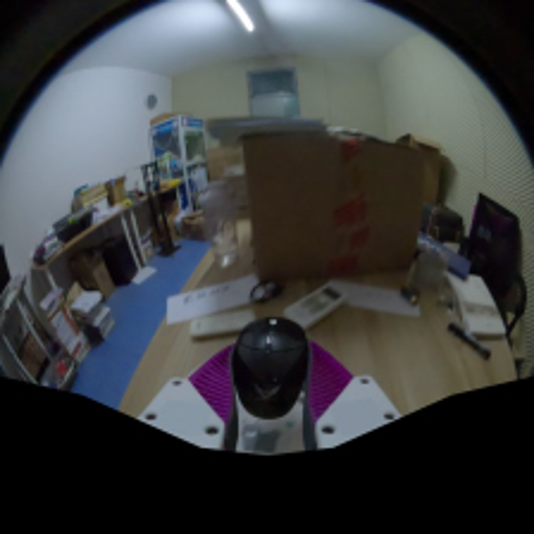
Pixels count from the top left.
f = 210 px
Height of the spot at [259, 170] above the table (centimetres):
25
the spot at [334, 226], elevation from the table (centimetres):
13
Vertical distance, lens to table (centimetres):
28
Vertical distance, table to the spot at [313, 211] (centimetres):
16
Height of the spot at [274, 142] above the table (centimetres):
30
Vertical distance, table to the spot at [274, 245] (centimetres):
10
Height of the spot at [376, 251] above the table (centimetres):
6
